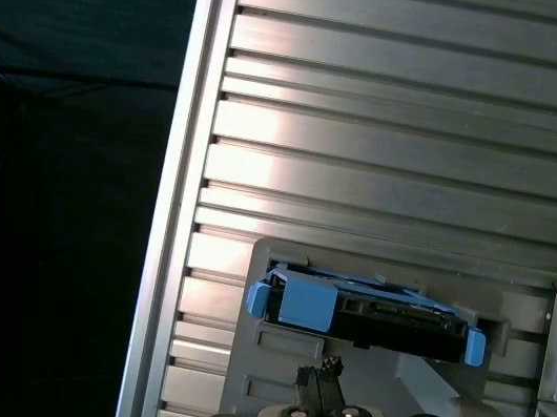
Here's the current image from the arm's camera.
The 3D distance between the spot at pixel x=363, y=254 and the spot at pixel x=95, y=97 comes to 1.110 metres.
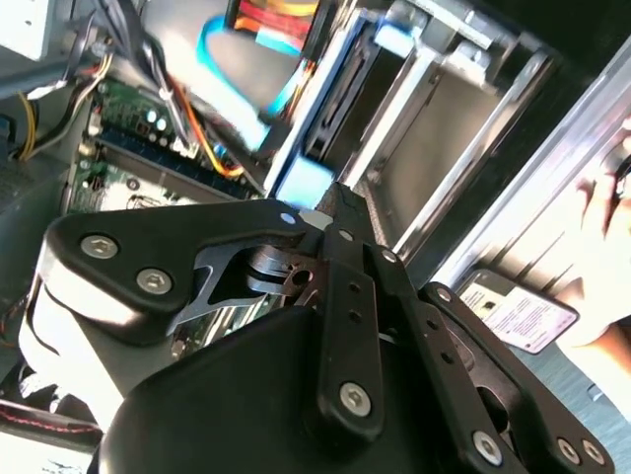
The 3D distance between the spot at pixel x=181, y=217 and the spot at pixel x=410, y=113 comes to 0.289 metres.
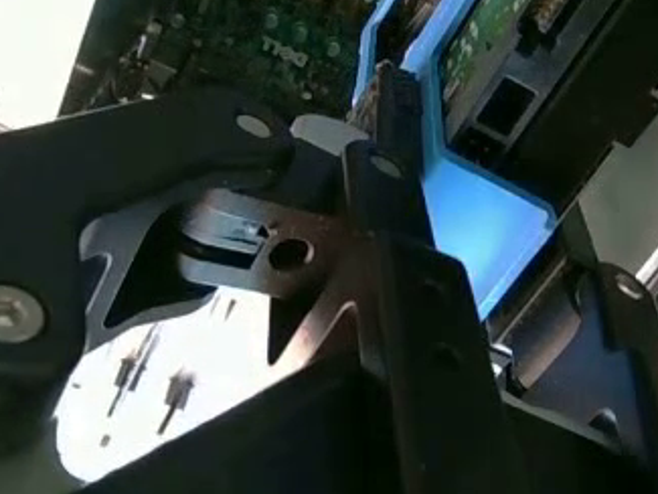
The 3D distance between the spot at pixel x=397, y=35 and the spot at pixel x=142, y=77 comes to 0.237 metres.
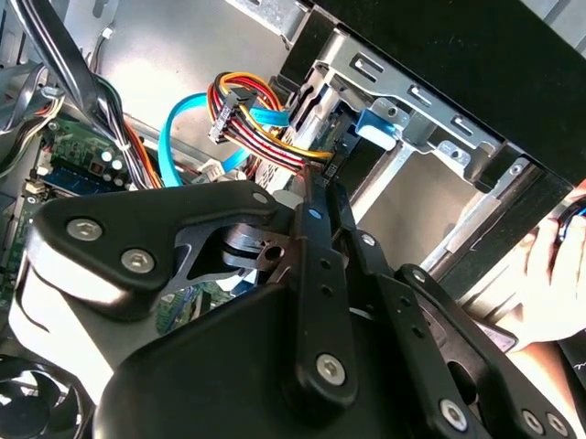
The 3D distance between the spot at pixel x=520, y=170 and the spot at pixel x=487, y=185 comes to 0.016 metres.
